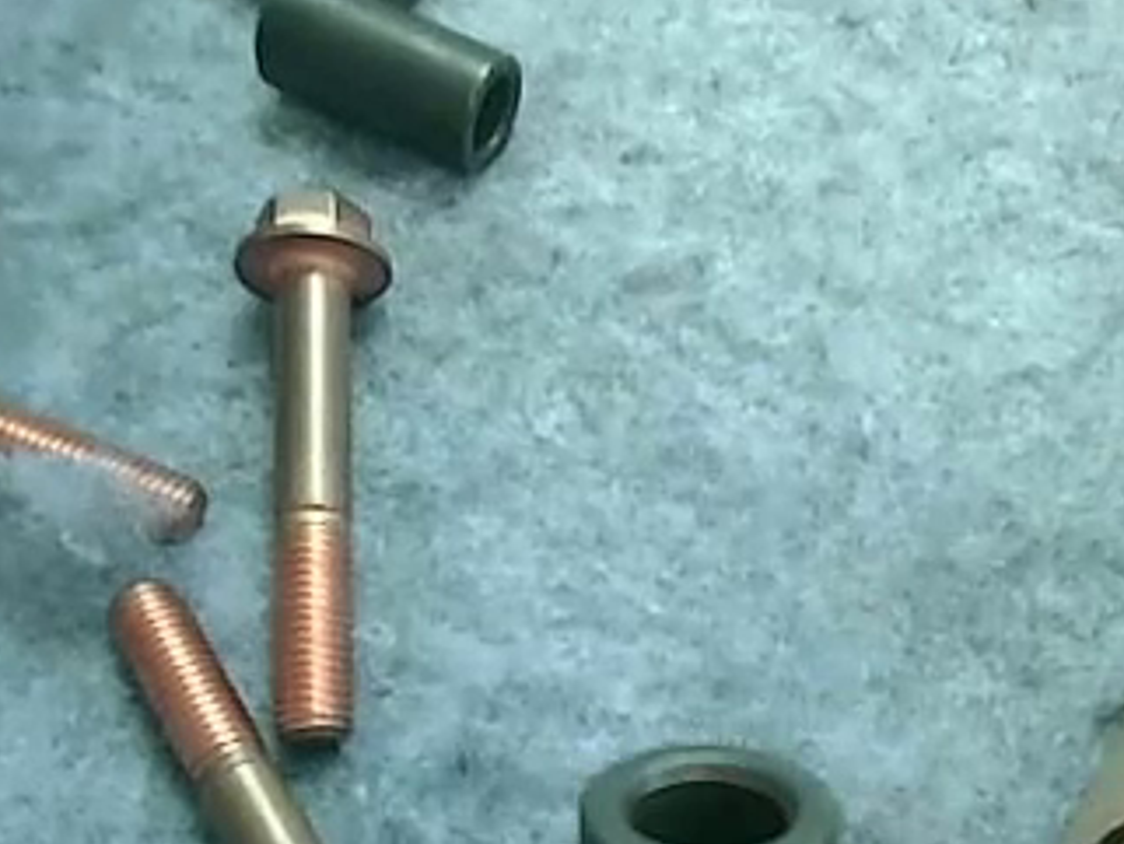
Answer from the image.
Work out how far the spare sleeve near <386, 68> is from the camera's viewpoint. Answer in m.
Approximately 0.223 m.
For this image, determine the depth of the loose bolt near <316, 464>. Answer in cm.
Approximately 20.4 cm.
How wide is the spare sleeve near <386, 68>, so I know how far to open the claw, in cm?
Approximately 1.8 cm.
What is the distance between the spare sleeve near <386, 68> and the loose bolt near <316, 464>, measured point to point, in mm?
Approximately 61 mm.
